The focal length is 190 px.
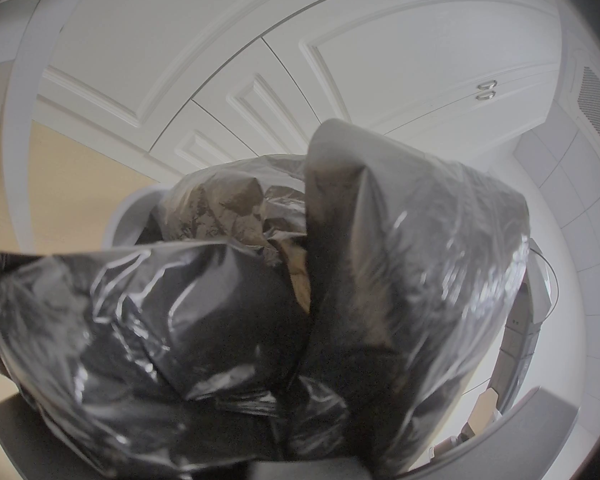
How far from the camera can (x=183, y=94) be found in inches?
10.63

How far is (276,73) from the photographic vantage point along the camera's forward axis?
294mm

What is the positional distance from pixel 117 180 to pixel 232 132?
315mm

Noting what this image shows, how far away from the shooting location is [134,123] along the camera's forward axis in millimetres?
270

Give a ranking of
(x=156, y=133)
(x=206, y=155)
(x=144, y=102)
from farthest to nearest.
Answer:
1. (x=206, y=155)
2. (x=156, y=133)
3. (x=144, y=102)

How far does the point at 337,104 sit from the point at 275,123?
0.157 meters

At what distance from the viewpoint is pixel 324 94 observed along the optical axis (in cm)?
35.9

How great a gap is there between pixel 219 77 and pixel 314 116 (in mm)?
232

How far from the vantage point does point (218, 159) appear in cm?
44.2

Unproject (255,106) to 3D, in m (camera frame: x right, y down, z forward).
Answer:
(-0.092, -0.293, 0.347)

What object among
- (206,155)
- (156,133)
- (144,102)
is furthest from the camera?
(206,155)

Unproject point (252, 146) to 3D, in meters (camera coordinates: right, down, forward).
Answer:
(-0.118, -0.240, 0.437)

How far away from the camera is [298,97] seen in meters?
0.353

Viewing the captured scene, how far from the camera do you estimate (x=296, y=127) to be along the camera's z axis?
421 millimetres

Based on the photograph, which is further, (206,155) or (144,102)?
(206,155)

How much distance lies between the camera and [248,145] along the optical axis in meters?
0.431

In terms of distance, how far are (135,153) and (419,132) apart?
83.2 centimetres

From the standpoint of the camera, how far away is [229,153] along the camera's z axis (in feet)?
1.427

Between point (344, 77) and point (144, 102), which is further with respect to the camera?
point (344, 77)

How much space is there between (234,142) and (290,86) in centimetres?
18.7

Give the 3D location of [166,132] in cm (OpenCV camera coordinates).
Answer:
(-29.6, -25.0, 32.3)

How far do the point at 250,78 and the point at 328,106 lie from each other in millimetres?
191

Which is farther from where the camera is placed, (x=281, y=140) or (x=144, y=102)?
(x=281, y=140)
